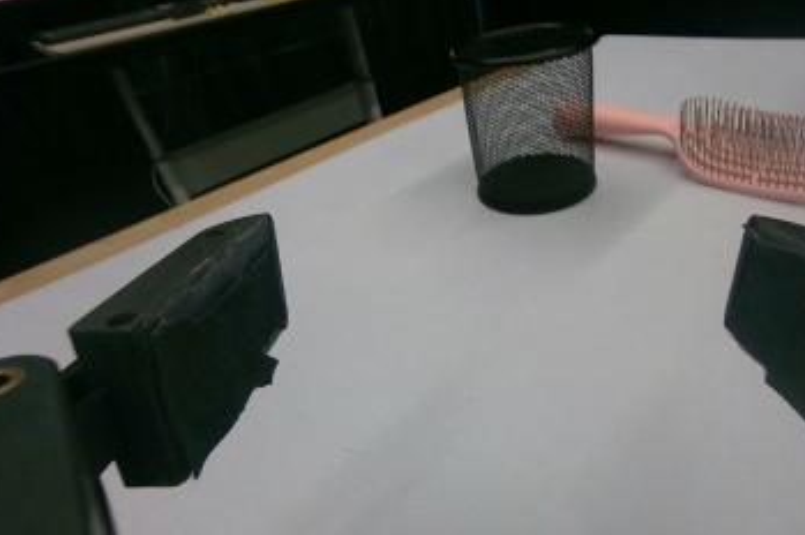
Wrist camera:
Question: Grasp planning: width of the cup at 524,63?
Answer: Probably around 7.8 cm.

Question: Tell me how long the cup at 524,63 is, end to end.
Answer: 12.9 cm, roughly.

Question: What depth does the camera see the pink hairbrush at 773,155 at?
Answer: I'd estimate 30.8 cm.

